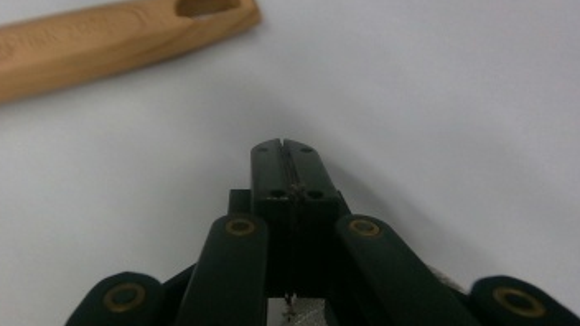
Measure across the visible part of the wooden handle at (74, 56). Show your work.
Physical size: about 2.0 cm
Edge pixels: (65, 13), (80, 81)
Size in pixels = sqrt((80 - 65)^2 + (81 - 13)^2) = 70 px
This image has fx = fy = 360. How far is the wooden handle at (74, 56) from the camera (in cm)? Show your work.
Depth = focal length * physical size / size in pixels = 360 * 2.0 / 70 = 10.3 cm
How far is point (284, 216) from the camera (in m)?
0.078
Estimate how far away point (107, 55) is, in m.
0.111
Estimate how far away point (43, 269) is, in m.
0.110
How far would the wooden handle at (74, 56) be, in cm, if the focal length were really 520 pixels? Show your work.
Depth = focal length * physical size / size in pixels = 520 * 2.0 / 70 = 14.9 cm
